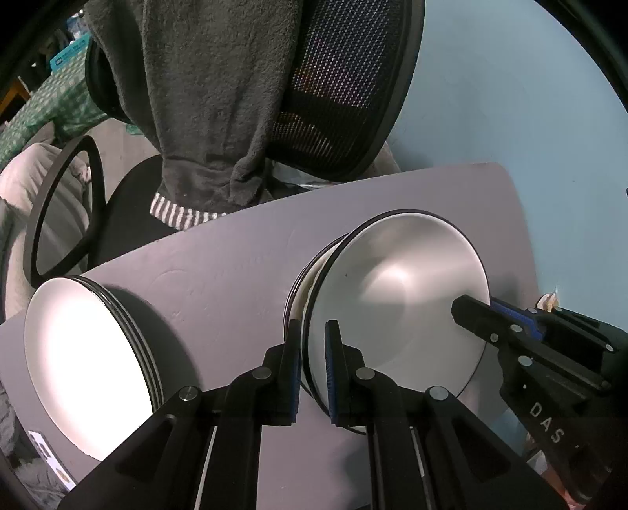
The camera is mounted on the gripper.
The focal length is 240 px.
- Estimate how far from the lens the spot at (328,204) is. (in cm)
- Approximately 20.6 cm.
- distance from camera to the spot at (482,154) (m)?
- Approximately 0.299 m.
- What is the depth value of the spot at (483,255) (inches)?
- Approximately 9.3 in.
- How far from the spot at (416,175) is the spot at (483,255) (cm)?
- Approximately 12.8 cm.
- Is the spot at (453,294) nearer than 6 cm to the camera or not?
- Nope.
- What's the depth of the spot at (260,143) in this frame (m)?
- Approximately 0.293 m.
